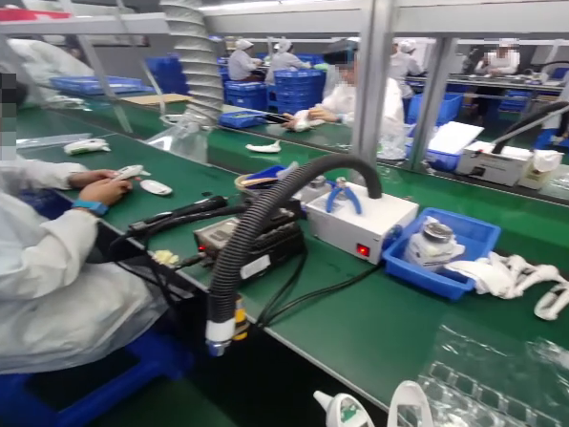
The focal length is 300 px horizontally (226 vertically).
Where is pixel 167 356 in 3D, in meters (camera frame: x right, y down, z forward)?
(-0.341, 0.573, 1.014)

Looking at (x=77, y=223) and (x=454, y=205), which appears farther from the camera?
(x=454, y=205)

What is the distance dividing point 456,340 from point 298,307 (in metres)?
0.222

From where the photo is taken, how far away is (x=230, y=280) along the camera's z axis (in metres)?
0.325

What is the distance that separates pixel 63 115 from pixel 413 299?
2271 millimetres

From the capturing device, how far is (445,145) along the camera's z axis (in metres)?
0.935

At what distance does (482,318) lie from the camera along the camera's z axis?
410 millimetres

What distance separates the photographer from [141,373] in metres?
0.975

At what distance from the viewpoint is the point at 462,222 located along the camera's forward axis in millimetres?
552

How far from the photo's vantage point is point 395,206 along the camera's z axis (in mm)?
510

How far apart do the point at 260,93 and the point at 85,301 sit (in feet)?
15.244

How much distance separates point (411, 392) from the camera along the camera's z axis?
0.268 m

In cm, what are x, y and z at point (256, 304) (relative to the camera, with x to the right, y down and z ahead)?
(-3.7, 17.8, 47.0)

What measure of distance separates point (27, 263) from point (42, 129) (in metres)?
1.677

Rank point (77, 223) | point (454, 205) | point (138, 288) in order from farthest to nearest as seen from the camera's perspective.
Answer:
point (454, 205) > point (138, 288) > point (77, 223)

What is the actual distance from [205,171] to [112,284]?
1.504 ft

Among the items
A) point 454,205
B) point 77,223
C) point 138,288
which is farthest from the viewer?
point 454,205

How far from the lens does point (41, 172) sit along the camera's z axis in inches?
33.95

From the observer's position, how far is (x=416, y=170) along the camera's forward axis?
86.5 centimetres

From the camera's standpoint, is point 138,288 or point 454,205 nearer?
point 138,288

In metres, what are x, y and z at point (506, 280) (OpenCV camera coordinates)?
(0.339, 0.138, 0.418)

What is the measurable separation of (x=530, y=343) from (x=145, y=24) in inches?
45.10
